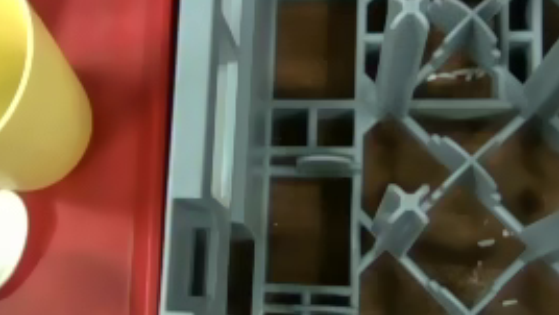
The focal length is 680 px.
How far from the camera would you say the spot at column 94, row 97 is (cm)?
29.3 centimetres
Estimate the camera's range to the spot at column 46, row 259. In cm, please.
27.7 centimetres
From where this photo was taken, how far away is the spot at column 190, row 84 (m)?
0.183 metres
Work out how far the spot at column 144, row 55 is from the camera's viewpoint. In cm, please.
29.5 centimetres
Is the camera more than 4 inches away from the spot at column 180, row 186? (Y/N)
Y
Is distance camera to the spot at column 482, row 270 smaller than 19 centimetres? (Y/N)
N
